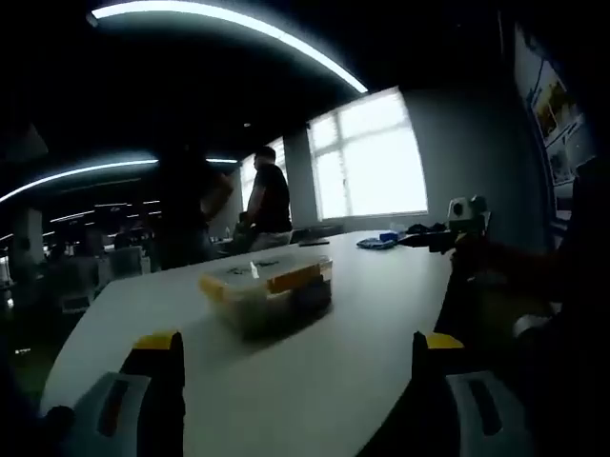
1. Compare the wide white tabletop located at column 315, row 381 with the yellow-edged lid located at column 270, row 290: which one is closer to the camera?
The wide white tabletop.
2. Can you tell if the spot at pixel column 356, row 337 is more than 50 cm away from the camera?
no
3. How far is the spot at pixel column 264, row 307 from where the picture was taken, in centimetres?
Roughly 30.7 cm from the viewpoint.
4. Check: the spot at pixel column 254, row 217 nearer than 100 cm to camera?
no
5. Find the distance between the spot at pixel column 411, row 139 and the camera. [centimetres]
It's about 208.8 cm away.
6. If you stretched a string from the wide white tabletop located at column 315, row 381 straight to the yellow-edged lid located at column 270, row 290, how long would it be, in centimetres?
It's about 16.6 cm.
